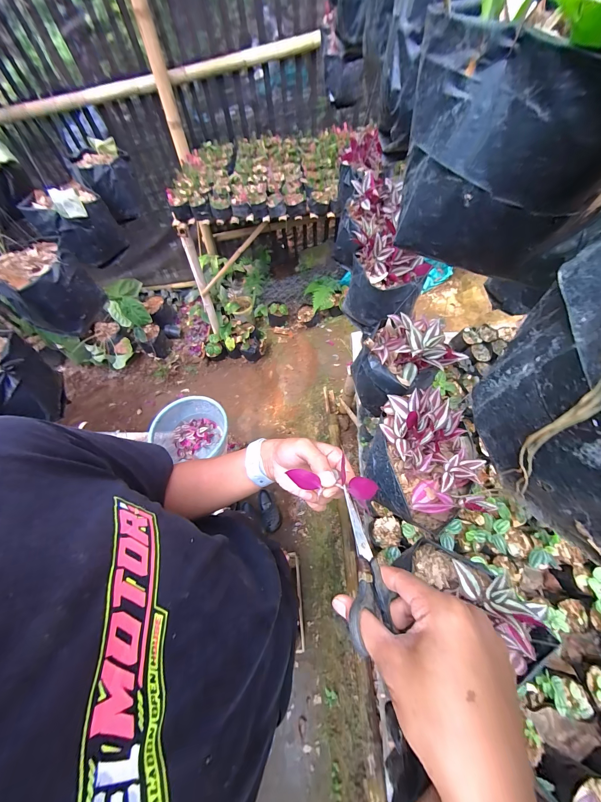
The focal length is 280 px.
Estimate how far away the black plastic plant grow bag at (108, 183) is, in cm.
75.0
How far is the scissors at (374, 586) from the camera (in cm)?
26.0
